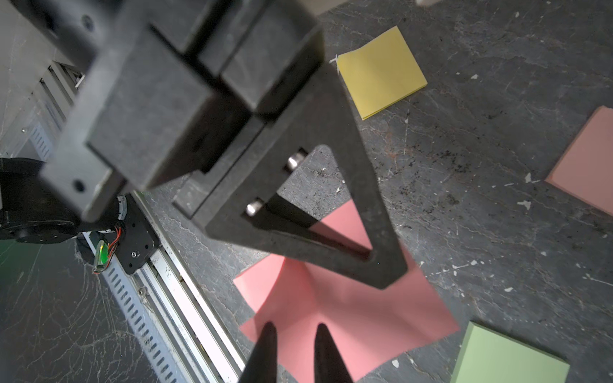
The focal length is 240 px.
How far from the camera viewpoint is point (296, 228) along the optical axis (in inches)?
3.79

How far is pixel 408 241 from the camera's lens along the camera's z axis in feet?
0.898

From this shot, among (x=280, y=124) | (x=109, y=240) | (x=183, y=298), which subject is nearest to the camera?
(x=280, y=124)

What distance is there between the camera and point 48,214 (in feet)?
0.877

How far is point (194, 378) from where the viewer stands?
32.2 cm

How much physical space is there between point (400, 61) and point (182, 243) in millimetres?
363

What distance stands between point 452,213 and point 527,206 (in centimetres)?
6.7

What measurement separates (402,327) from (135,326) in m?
0.407

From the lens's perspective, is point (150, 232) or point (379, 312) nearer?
point (379, 312)

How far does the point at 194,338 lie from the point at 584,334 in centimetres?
43.1

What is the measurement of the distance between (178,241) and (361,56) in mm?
338

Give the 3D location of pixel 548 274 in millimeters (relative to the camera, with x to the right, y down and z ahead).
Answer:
(234, 76, 242)

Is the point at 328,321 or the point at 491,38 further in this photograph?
the point at 491,38

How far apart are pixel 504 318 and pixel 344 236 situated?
25.7cm

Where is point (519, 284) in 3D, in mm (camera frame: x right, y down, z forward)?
(211, 86, 247)

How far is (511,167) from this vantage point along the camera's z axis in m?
0.256

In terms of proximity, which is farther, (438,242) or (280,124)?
(438,242)

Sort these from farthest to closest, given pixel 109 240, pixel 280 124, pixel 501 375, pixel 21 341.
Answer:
pixel 21 341 > pixel 109 240 > pixel 501 375 > pixel 280 124

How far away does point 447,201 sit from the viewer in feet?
0.877

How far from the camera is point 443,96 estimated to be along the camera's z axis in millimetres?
277

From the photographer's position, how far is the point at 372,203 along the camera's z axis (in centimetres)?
8.5

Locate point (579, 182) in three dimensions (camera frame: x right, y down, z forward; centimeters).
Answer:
(25.6, -0.8, 23.8)

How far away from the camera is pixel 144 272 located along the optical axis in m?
0.357
